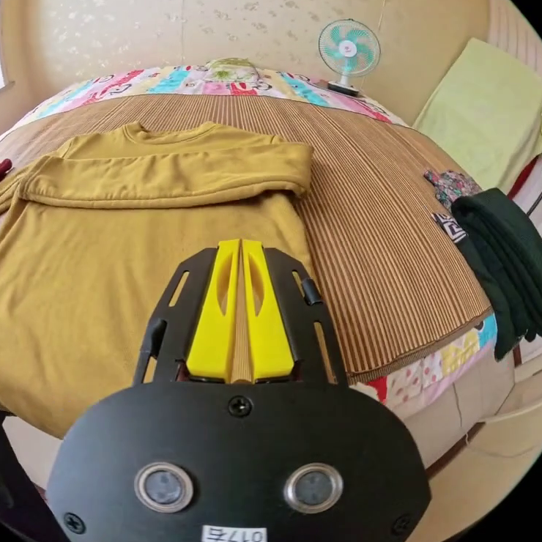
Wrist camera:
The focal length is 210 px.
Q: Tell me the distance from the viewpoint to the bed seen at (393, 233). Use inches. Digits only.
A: 13.4
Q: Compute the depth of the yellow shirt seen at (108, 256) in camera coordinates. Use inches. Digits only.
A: 7.7
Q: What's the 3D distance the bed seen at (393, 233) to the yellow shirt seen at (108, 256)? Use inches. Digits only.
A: 17.5
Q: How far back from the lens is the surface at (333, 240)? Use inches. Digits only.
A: 11.6
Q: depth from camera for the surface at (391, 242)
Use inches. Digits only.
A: 12.6
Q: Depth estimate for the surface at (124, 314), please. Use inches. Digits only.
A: 6.8
